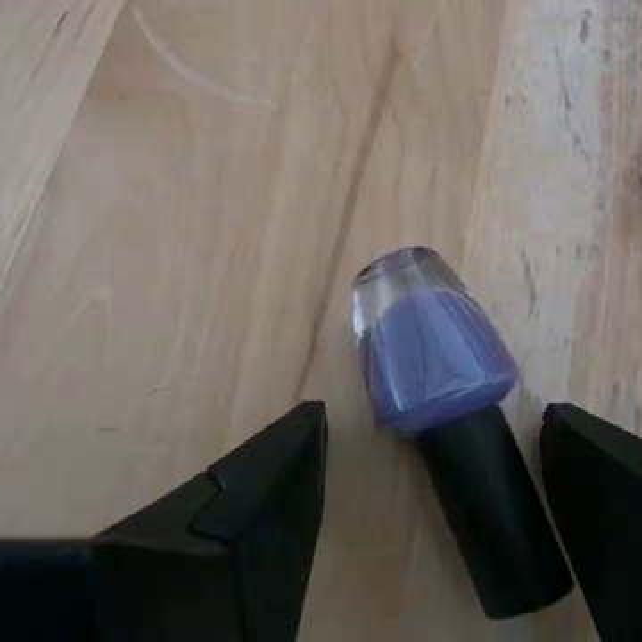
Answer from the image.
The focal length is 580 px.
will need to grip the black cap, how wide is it 1.5 centimetres.
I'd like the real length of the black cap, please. 3.2 centimetres.
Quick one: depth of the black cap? 9.2 centimetres.
